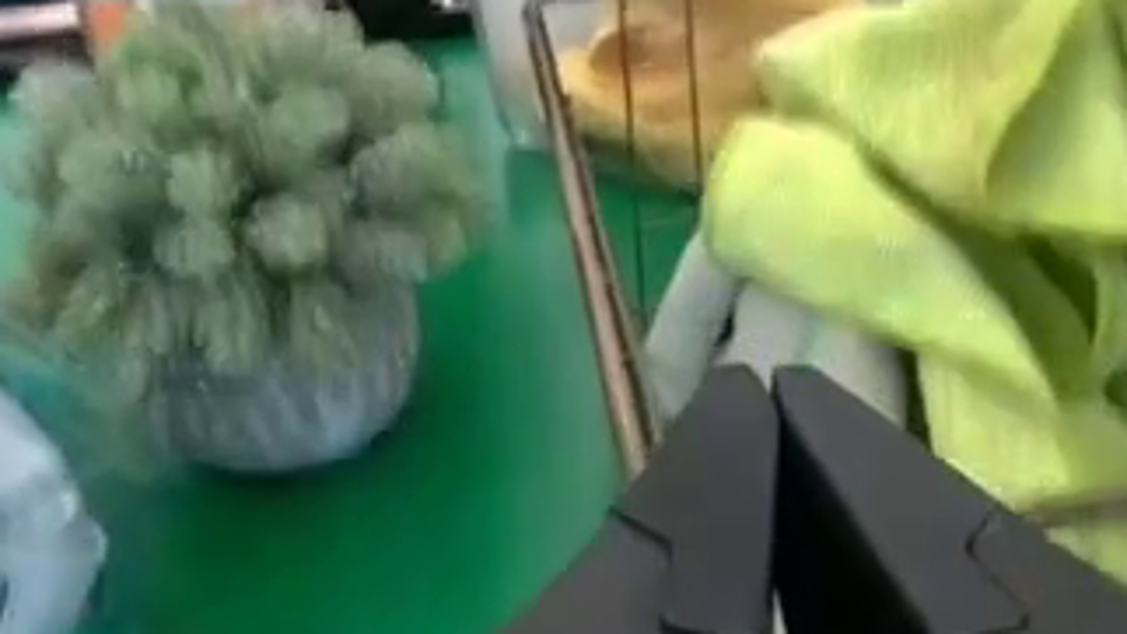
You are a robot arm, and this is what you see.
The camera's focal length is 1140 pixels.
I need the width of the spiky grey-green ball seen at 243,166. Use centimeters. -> 12.5 cm, roughly.
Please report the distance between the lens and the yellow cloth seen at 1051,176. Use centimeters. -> 25.2 cm.
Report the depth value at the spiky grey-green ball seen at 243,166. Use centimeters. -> About 31.5 cm from the camera.
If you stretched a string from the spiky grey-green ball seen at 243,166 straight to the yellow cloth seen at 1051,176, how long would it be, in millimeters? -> Close to 211 mm.
